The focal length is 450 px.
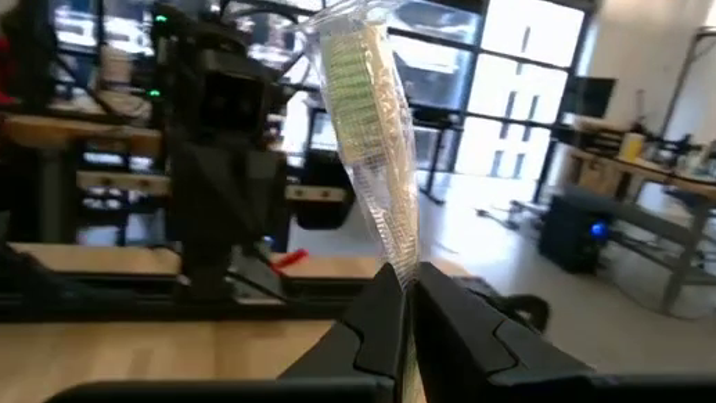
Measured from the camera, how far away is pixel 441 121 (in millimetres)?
4383

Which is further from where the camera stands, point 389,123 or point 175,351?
point 175,351

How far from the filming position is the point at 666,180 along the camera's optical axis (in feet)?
8.668

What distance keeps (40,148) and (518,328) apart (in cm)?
153.5

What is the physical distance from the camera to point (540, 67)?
4.837 meters

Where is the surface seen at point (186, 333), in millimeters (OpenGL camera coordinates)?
(-169, -130, -447)

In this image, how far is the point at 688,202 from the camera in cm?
279.2

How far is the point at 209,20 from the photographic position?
0.319m

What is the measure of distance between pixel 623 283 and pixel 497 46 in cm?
283.4

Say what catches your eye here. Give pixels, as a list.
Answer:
- clear wrapper (364, 118)

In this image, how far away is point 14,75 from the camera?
1.420m

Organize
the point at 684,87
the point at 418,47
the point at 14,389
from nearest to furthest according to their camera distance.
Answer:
1. the point at 14,389
2. the point at 684,87
3. the point at 418,47

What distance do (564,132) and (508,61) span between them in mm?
1444

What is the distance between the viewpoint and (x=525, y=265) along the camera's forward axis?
2986 mm

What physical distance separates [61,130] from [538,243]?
3062mm

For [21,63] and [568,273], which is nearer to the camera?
[21,63]

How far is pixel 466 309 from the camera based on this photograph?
7.8 cm

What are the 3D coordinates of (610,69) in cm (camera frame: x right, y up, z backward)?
(272.8, 142.2, -475.0)
